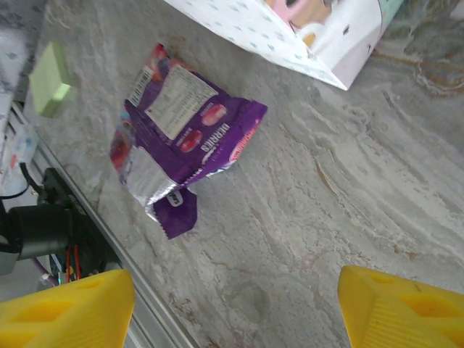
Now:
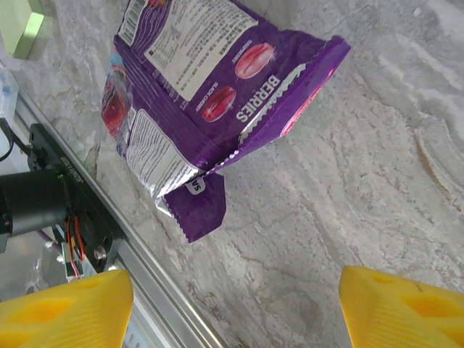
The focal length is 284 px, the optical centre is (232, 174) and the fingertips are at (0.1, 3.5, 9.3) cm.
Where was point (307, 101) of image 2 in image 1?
[245, 138]
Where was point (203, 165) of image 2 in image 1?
[179, 180]
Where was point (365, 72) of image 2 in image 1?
[285, 122]
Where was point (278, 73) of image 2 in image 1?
[227, 122]
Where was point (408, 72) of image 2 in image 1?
[307, 121]
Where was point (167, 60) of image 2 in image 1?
[160, 115]
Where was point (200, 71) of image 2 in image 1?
[180, 121]
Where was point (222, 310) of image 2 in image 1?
[196, 314]
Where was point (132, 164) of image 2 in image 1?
[130, 186]
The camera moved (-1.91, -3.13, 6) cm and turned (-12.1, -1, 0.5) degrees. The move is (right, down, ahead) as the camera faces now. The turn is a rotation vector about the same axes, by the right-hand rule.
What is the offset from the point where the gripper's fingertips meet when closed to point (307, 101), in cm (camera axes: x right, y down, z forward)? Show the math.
In image 1: (245, 138)
Lens distortion: small
Without the rotation = (245, 138) rotated by (12.1, 1, -0.5) degrees = (250, 74)
Parallax in x = 250 − 307 = -57 px
Pixels from centre = 250 − 232 = 18 px
Depth = (focal length × move right − pixels from centre × move ahead) ÷ parallax = (284 × (-1.91) − 18 × 6) ÷ (-57) = (-542.44 − 108) ÷ (-57) = -650.44 ÷ (-57) = 11.4 cm
Right of the camera = (x − centre x) × depth ÷ focal length = (307 − 232) × 11.4 ÷ 284 = 3.0 cm
Down from the camera = (y − centre y) × depth ÷ focal length = (101 − 174) × 11.4 ÷ 284 = -2.9 cm
Offset = (right, down, depth) − fingertips = (3.0, -2.9, 11.4) − (0.1, 3.5, 9.3) = (2.9, -6.4, 2.1) cm
Would closing now pinch that exact spot? no
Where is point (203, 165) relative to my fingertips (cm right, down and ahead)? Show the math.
In image 1: (179, 180)
Lens distortion: small
Without the rotation = (179, 180) rotated by (12.1, 1, -0.5) degrees = (183, 120)
Parallax in y = 120 − 165 = -45 px
Pixels from centre = 120 − 174 = -54 px
Depth = (focal length × move down − pixels from centre × move ahead) ÷ parallax = (284 × (-3.13) − (-54) × 6) ÷ (-45) = (-888.92 − (-324)) ÷ (-45) = -564.92 ÷ (-45) = 12.6 cm
Right of the camera = (x − centre x) × depth ÷ focal length = (203 − 232) × 12.6 ÷ 284 = -1.3 cm
Down from the camera = (y − centre y) × depth ÷ focal length = (165 − 174) × 12.6 ÷ 284 = -0.4 cm
Offset = (right, down, depth) − fingertips = (-1.3, -0.4, 12.6) − (0.1, 3.5, 9.3) = (-1.4, -3.9, 3.3) cm
Would closing now pinch that exact spot? no
